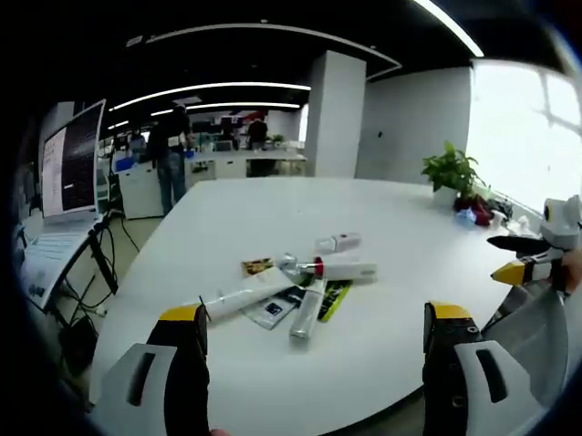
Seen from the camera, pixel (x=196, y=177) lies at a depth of 417.9 cm.
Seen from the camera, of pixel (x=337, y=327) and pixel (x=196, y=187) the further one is pixel (x=196, y=187).
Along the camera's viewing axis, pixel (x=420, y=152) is 218.9 cm out.
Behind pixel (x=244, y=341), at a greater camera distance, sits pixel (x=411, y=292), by 8.1 cm.
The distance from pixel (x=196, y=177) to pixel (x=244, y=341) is 467.8 cm.
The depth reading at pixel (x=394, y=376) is 15.6 cm.
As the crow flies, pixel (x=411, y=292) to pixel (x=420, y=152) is 269.4 cm.
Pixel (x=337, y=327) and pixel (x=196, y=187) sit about 96.1 cm from each other.
